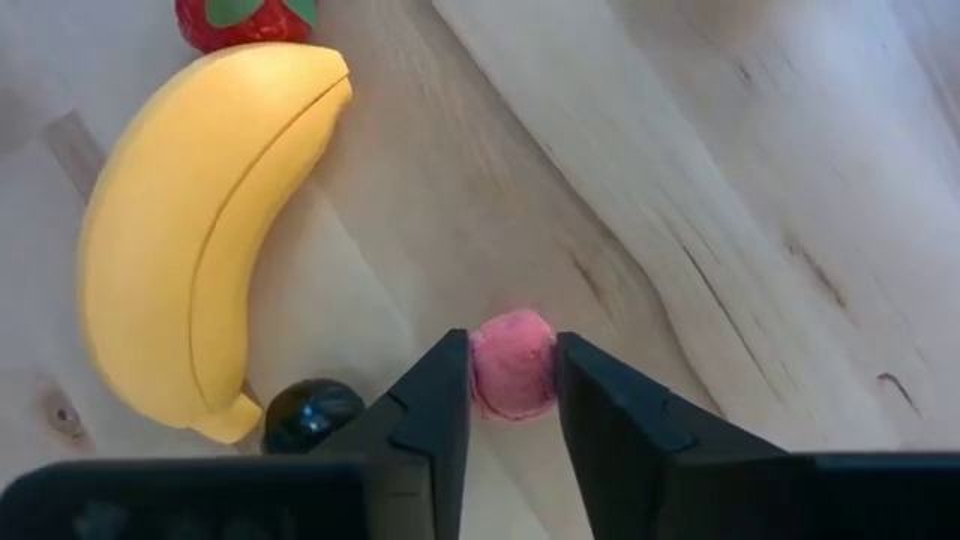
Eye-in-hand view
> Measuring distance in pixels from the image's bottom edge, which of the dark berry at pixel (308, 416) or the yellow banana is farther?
the yellow banana
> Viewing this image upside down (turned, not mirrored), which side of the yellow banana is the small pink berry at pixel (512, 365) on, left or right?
left
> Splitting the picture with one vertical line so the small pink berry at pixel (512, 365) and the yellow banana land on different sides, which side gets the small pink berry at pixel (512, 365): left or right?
right
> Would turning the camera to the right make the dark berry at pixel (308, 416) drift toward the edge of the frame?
yes
